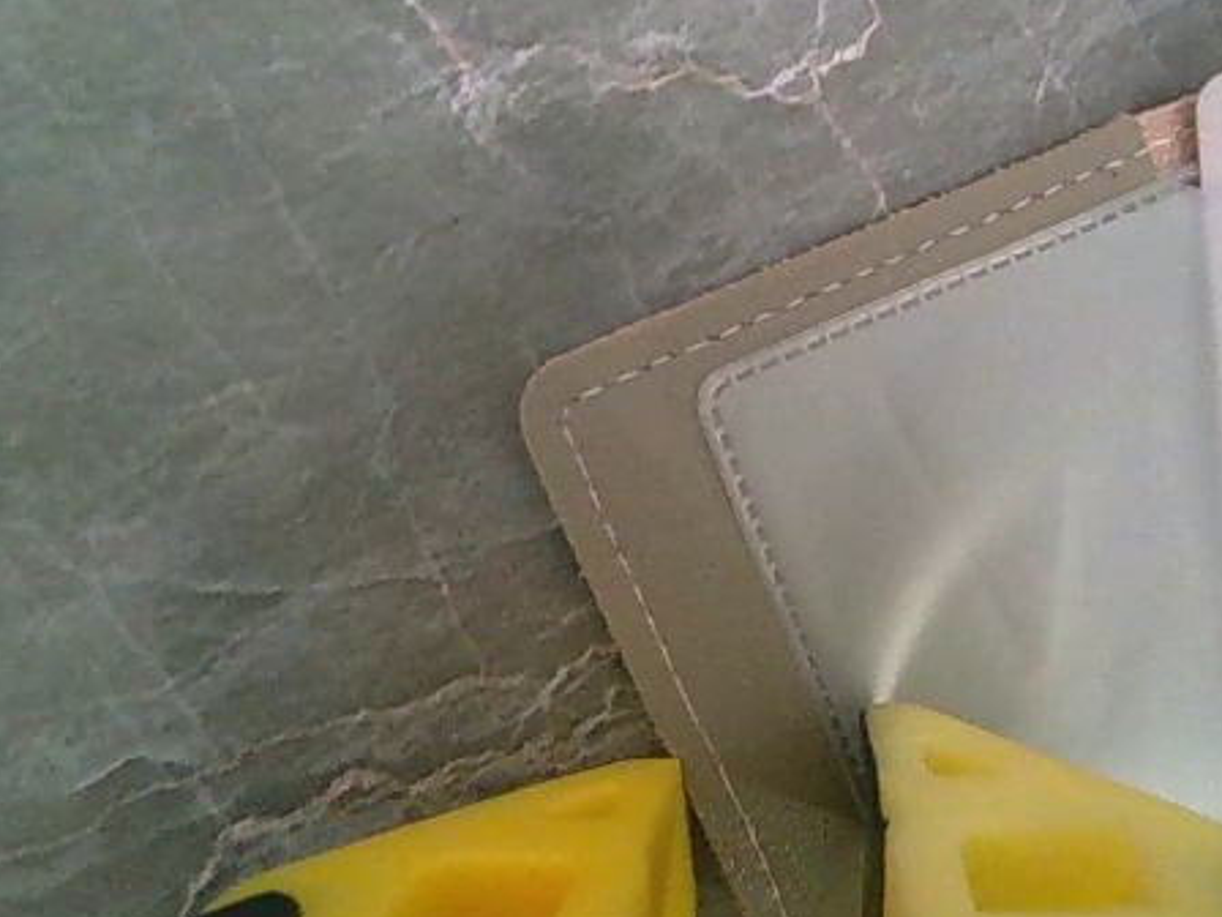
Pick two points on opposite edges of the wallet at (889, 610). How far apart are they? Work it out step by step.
Actual size ≈ 5.5 cm
Opposite edges: (650, 712), (1220, 470)
Apparent size = sqrt((1220 - 650)^2 + (712 - 470)^2) = 619 px
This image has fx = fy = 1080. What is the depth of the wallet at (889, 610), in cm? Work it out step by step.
Distance from the camera = focal length * actual size / apparent size = 1080 * 5.5 / 619 = 9.6 cm
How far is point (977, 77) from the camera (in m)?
0.092
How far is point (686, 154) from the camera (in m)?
0.087
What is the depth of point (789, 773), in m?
0.094
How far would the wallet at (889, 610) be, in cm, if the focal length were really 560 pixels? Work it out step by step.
Distance from the camera = focal length * actual size / apparent size = 560 * 5.5 / 619 = 5.0 cm
